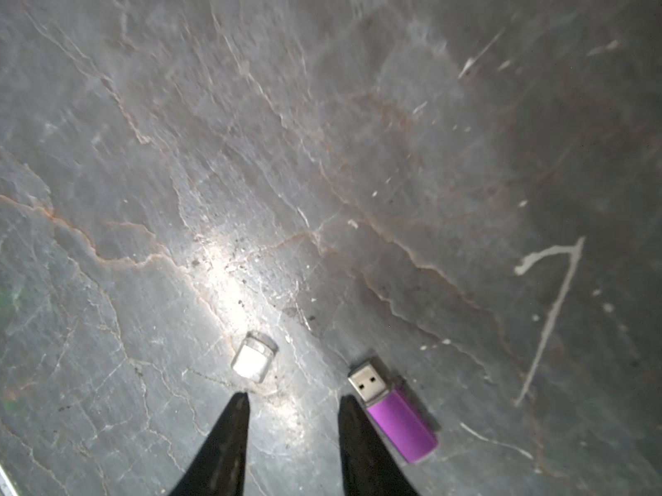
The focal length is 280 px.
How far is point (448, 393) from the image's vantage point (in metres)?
0.132

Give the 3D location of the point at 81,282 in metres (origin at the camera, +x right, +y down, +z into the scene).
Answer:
(-0.130, 0.017, 0.129)

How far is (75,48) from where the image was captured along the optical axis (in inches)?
4.43

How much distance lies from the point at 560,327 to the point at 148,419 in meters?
0.200

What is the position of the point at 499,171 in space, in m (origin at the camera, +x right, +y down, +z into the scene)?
(0.064, -0.028, 0.117)

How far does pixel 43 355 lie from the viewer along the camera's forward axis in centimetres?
13.7

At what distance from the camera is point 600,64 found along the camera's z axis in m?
0.111

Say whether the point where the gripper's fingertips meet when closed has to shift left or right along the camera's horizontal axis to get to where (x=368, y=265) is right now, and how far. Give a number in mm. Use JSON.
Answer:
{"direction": "right", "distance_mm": 27}

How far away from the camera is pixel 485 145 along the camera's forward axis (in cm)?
11.6

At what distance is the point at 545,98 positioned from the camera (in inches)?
4.44

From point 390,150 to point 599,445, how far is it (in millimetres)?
146

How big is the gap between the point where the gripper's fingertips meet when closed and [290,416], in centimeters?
5.1

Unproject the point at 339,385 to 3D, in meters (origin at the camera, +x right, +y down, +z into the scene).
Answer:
(0.003, 0.060, 0.133)

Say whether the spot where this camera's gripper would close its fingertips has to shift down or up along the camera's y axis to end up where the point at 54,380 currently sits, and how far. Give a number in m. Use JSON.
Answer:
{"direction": "down", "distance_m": 0.019}

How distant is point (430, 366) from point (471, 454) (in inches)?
1.72

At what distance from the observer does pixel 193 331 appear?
0.131 m

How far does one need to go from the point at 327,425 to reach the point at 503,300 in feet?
0.311

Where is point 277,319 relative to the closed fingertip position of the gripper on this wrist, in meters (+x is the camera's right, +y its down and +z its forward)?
(-0.015, -0.019, 0.034)

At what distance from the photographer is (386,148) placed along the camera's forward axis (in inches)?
4.58

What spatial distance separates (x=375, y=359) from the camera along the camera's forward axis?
130 millimetres

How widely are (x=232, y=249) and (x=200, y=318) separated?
0.037 meters

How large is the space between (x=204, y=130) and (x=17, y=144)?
0.100 meters
